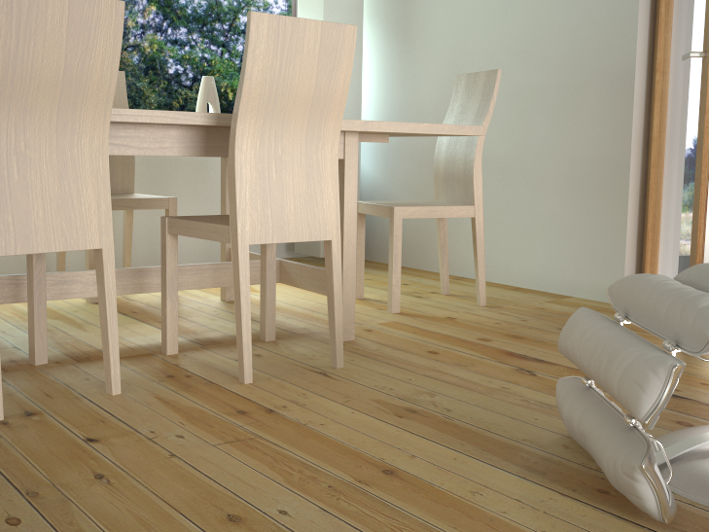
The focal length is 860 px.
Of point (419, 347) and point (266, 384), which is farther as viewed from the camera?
point (419, 347)

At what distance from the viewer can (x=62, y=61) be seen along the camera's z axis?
209 centimetres

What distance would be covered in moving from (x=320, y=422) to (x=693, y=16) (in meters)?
2.11

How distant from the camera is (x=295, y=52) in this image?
2375 mm

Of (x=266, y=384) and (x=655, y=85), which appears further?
(x=655, y=85)

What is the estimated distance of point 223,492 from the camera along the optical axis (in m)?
1.65

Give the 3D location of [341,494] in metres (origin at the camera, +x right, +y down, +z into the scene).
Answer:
(-0.02, 0.44, 1.65)

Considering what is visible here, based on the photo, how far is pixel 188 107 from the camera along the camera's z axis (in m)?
5.29

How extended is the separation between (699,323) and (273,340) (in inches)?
67.6

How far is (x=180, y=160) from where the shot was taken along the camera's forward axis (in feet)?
15.9

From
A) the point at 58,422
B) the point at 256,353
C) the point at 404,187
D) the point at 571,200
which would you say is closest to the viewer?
the point at 58,422

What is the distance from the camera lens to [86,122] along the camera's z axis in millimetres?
2198

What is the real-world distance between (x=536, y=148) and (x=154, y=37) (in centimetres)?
240

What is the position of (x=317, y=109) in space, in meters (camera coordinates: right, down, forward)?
(-0.11, -0.45, 2.49)

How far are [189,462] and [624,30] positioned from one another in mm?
2837

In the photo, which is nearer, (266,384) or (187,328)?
(266,384)

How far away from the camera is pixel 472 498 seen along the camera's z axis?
1.64 metres

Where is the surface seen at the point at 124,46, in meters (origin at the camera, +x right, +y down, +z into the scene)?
(-1.34, -1.28, 5.01)

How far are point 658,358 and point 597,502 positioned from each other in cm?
32

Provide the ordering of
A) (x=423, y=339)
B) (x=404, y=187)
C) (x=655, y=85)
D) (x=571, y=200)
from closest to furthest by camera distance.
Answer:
(x=423, y=339) → (x=655, y=85) → (x=571, y=200) → (x=404, y=187)

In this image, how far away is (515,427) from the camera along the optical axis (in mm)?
2075

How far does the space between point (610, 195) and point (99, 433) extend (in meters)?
2.63

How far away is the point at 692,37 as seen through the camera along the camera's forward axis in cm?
311
